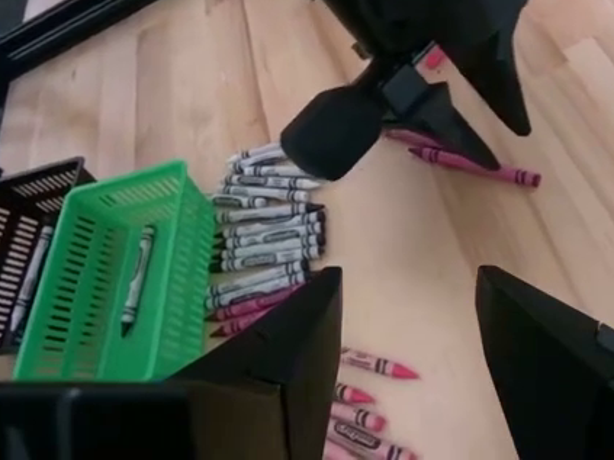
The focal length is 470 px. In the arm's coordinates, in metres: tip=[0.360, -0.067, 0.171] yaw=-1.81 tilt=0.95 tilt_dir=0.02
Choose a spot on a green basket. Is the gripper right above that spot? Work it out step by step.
Green basket: at (77, 348)
Spot straight below the gripper: (501, 395)
Error right in the picture ≈ -0.289 m
Error up in the picture ≈ 0.043 m
Picture right, in the arm's axes = (cos(yaw), sin(yaw)) = (cos(-1.81), sin(-1.81)) = (-0.237, -0.972)
Picture up, in the arm's axes = (-sin(yaw), cos(yaw)) = (0.972, -0.237)
Move = error right × picture right + error up × picture up = -0.289 × (-0.237, -0.972) + 0.043 × (0.972, -0.237) = (0.110, 0.271) m
Goal = tip + move = (0.360, -0.067) + (0.110, 0.271) = (0.470, 0.204) m
Distance to move = √(0.110² + 0.271²) = 0.292 m
Lined up (within 0.02 m)? 0.292 ≥ 0.02, so no
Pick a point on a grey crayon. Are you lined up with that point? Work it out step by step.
Grey crayon: at (296, 196)
Spot straight below the gripper: (501, 395)
Error right in the picture ≈ -0.127 m
Error up in the picture ≈ 0.143 m
Picture right, in the arm's axes = (cos(yaw), sin(yaw)) = (cos(-1.81), sin(-1.81)) = (-0.237, -0.972)
Picture up, in the arm's axes = (-sin(yaw), cos(yaw)) = (0.972, -0.237)
Move = error right × picture right + error up × picture up = -0.127 × (-0.237, -0.972) + 0.143 × (0.972, -0.237) = (0.169, 0.090) m
Goal = tip + move = (0.360, -0.067) + (0.169, 0.090) = (0.529, 0.023) m
Distance to move = √(0.169² + 0.090²) = 0.191 m
Lined up (within 0.02 m)? 0.191 ≥ 0.02, so no
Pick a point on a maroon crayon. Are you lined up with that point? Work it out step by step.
Maroon crayon: at (439, 160)
Spot straight below the gripper: (501, 395)
Error right in the picture ≈ -0.019 m
Error up in the picture ≈ 0.152 m
Picture right, in the arm's axes = (cos(yaw), sin(yaw)) = (cos(-1.81), sin(-1.81)) = (-0.237, -0.972)
Picture up, in the arm's axes = (-sin(yaw), cos(yaw)) = (0.972, -0.237)
Move = error right × picture right + error up × picture up = -0.019 × (-0.237, -0.972) + 0.152 × (0.972, -0.237) = (0.152, -0.018) m
Goal = tip + move = (0.360, -0.067) + (0.152, -0.018) = (0.512, -0.085) m
Distance to move = √(0.152² + (-0.018)²) = 0.153 m
Lined up (within 0.02 m)? 0.153 ≥ 0.02, so no
